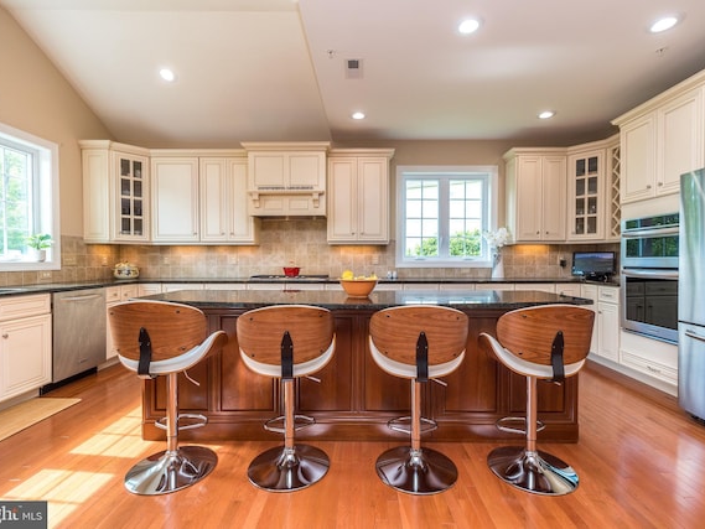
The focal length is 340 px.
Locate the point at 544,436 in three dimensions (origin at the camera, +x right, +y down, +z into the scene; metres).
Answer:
(1.24, 1.11, 2.17)

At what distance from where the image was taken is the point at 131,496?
171cm

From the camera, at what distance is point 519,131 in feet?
14.2

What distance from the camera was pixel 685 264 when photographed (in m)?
2.46

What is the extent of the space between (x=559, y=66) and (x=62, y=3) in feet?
14.7

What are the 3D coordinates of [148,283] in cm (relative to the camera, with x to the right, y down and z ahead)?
(-251, 23, 421)

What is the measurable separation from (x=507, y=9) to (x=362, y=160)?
2250 mm

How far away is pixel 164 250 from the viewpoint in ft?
15.6

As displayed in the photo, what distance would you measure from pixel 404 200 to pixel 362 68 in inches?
80.8

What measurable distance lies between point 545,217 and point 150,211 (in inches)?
199

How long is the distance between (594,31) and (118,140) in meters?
5.44

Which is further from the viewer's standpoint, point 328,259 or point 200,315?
point 328,259

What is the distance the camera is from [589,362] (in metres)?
3.90

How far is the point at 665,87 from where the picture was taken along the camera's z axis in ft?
10.6

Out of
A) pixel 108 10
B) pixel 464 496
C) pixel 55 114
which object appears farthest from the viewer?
pixel 55 114

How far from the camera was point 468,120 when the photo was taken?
13.3ft

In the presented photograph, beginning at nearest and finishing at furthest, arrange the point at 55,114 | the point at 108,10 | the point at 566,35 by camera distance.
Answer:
the point at 566,35 < the point at 108,10 < the point at 55,114

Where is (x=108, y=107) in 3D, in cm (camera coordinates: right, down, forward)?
(-297, -192, 418)

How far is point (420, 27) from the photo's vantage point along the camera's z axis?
2505mm

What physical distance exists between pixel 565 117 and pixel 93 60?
17.2ft

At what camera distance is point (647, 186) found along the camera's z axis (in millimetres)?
3054

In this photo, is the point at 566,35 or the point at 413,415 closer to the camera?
the point at 413,415
